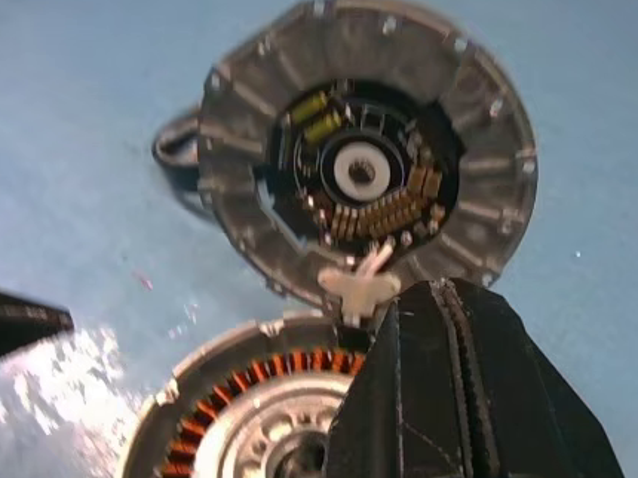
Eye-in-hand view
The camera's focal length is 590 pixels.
So is the point at <433, 113> further from the camera than 13in, would you say? -> nope
Which is the more distant of the point at <447, 368> and the point at <15, 97>? -> the point at <15, 97>
Distance of the point at <505, 129> from the lens, in inches? -> about 5.2in
Depth reading at the point at <503, 120>, in inches? -> about 5.1in
How far is the point at <287, 386> from me, looking through this camera, in inches? -> about 6.4in
